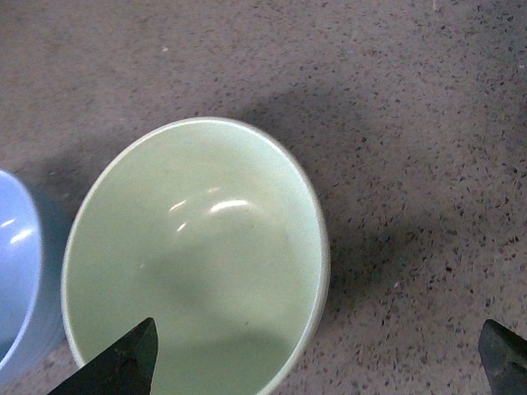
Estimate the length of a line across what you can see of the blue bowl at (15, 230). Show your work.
True span ≈ 11.2 cm
Opposite edges: (15, 178), (15, 377)
Span in the image = 377 − 178 = 199 px
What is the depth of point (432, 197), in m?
0.189
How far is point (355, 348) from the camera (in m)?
0.190
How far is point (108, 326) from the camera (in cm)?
19.7
